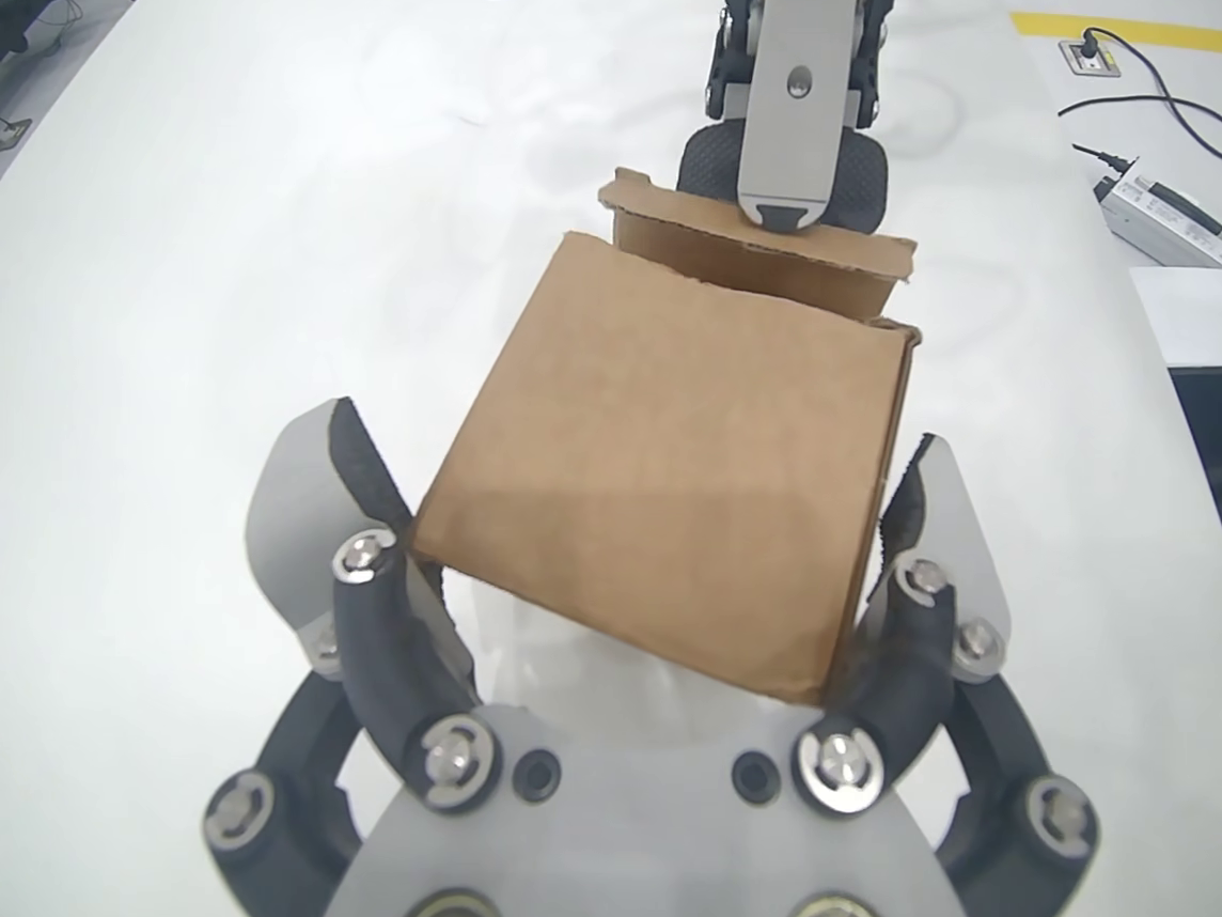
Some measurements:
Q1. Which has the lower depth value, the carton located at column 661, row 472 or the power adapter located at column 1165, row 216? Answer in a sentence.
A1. Between the power adapter located at column 1165, row 216 and the carton located at column 661, row 472, the nearer to the camera turns out to be the carton.

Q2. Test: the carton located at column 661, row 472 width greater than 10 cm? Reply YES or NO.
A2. NO

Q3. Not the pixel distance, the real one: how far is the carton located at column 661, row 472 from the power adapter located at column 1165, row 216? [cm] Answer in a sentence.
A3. Taking depth into account, the carton located at column 661, row 472 and the power adapter located at column 1165, row 216 are 125.5 cm apart.

